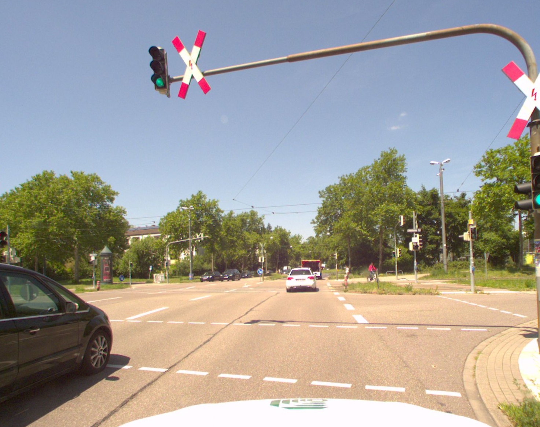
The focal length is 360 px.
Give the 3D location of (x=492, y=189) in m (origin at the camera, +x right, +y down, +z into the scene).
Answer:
(20.93, -2.21, 32.56)

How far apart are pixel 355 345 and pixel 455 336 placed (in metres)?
2.13

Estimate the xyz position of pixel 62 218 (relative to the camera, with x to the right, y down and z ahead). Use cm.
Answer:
(-2712, 92, 4908)

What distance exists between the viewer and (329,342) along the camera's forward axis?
21.9 feet

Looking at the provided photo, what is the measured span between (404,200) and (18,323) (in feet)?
131

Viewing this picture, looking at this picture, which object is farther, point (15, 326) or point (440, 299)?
point (440, 299)

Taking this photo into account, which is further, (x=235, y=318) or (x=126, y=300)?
(x=126, y=300)

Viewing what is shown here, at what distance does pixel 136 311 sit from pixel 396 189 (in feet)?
111

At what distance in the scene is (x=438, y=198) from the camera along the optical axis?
4414 cm

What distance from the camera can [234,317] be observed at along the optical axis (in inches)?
409

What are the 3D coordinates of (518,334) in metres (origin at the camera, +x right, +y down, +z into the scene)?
(4.98, 2.35, 6.53)

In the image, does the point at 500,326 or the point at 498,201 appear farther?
the point at 498,201

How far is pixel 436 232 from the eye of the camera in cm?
4583

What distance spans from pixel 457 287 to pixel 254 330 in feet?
50.9

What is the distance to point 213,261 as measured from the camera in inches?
3053

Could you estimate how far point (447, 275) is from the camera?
111ft

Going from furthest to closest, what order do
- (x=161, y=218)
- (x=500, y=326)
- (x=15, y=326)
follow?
(x=161, y=218) → (x=500, y=326) → (x=15, y=326)

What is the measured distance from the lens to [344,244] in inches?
2443

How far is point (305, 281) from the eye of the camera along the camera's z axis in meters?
19.3

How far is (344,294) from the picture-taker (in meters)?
16.5

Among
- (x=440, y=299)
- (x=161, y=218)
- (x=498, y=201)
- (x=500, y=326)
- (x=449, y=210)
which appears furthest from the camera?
(x=161, y=218)

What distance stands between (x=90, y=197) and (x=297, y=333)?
5204 cm

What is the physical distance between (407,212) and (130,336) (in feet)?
120
